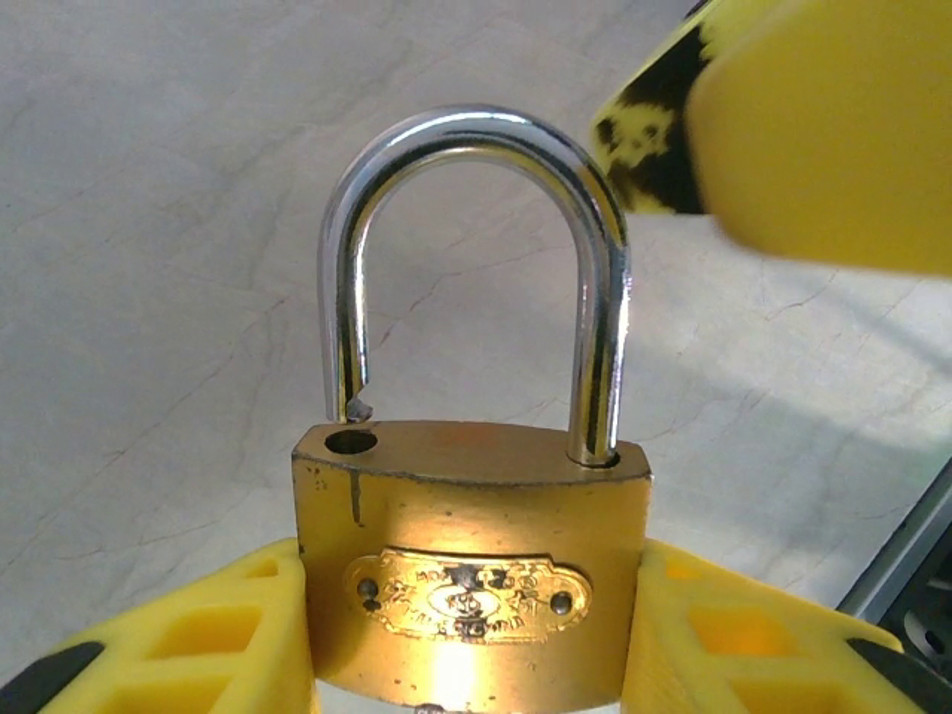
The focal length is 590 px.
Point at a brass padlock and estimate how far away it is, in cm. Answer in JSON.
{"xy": [470, 554], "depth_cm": 7.6}
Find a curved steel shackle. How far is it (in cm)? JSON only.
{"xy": [497, 134], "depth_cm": 7.5}
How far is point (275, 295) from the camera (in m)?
0.29
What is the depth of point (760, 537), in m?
0.28
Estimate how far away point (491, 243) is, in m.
0.32
